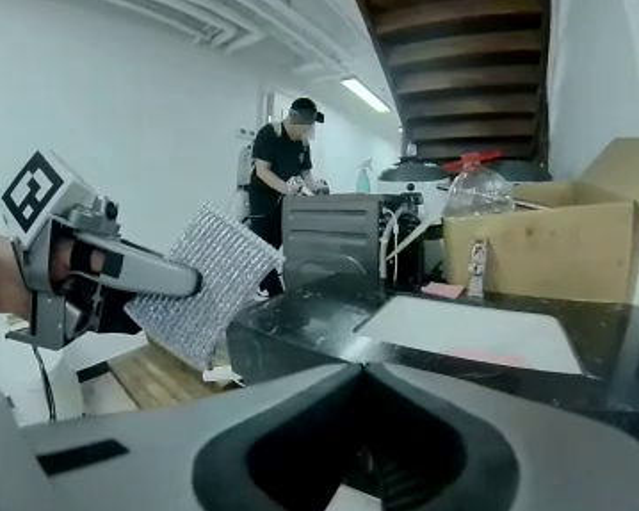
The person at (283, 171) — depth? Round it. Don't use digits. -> one hundred fifty-nine centimetres
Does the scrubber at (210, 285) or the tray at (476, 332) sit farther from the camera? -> the tray
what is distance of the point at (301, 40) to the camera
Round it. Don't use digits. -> two hundred one centimetres
